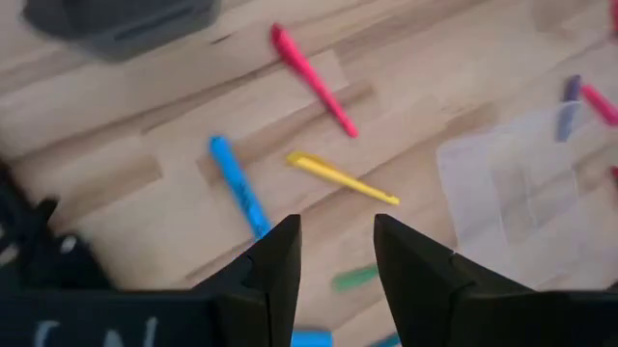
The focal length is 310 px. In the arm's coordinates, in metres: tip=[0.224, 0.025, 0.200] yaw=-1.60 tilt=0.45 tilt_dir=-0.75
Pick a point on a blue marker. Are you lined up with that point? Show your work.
Blue marker: pixel (222, 152)
Going straight down, the gripper lands at: (258, 192)
Gap right in the image ~ -0.034 m
Gap up in the image ~ 0.038 m
Image right, in the arm's axes = (cos(yaw), sin(yaw)) = (cos(-1.60), sin(-1.60)) = (-0.029, -1.000)
Image up, in the arm's axes = (-sin(yaw), cos(yaw)) = (1.000, -0.029)
Move = gap right * image right + gap up * image up = -0.034 * (-0.029, -1.000) + 0.038 * (1.000, -0.029) = (0.039, 0.033) m
Target = tip + move = (0.224, 0.025) + (0.039, 0.033) = (0.263, 0.058) m
Distance to move = sqrt(0.039**2 + 0.033**2) = 0.051 m
Lined up (within 0.02 m)? 0.051 >= 0.02, so no
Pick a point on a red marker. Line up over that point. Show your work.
Red marker: pixel (291, 54)
Going straight down, the gripper lands at: (258, 192)
Gap right in the image ~ 0.031 m
Gap up in the image ~ 0.135 m
Image right, in the arm's axes = (cos(yaw), sin(yaw)) = (cos(-1.60), sin(-1.60)) = (-0.029, -1.000)
Image up, in the arm's axes = (-sin(yaw), cos(yaw)) = (1.000, -0.029)
Move = gap right * image right + gap up * image up = 0.031 * (-0.029, -1.000) + 0.135 * (1.000, -0.029) = (0.134, -0.035) m
Target = tip + move = (0.224, 0.025) + (0.134, -0.035) = (0.358, -0.010) m
Distance to move = sqrt(0.134**2 + (-0.035)**2) = 0.138 m
Already lined up (within 0.02 m)? 0.138 >= 0.02, so no
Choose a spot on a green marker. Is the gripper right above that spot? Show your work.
Green marker: pixel (352, 279)
Going straight down, the gripper lands at: (258, 192)
Gap right in the image ~ 0.104 m
Gap up in the image ~ -0.098 m
Image right, in the arm's axes = (cos(yaw), sin(yaw)) = (cos(-1.60), sin(-1.60)) = (-0.029, -1.000)
Image up, in the arm's axes = (-sin(yaw), cos(yaw)) = (1.000, -0.029)
Move = gap right * image right + gap up * image up = 0.104 * (-0.029, -1.000) + (-0.098) * (1.000, -0.029) = (-0.101, -0.101) m
Target = tip + move = (0.224, 0.025) + (-0.101, -0.101) = (0.123, -0.076) m
Distance to move = sqrt((-0.101)**2 + (-0.101)**2) = 0.143 m
Lined up (within 0.02 m)? 0.143 >= 0.02, so no
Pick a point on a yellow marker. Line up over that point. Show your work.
Yellow marker: pixel (301, 159)
Going straight down, the gripper lands at: (258, 192)
Gap right in the image ~ 0.042 m
Gap up in the image ~ 0.033 m
Image right, in the arm's axes = (cos(yaw), sin(yaw)) = (cos(-1.60), sin(-1.60)) = (-0.029, -1.000)
Image up, in the arm's axes = (-sin(yaw), cos(yaw)) = (1.000, -0.029)
Move = gap right * image right + gap up * image up = 0.042 * (-0.029, -1.000) + 0.033 * (1.000, -0.029) = (0.032, -0.043) m
Target = tip + move = (0.224, 0.025) + (0.032, -0.043) = (0.256, -0.018) m
Distance to move = sqrt(0.032**2 + (-0.043)**2) = 0.054 m
Already lined up (within 0.02 m)? 0.054 >= 0.02, so no
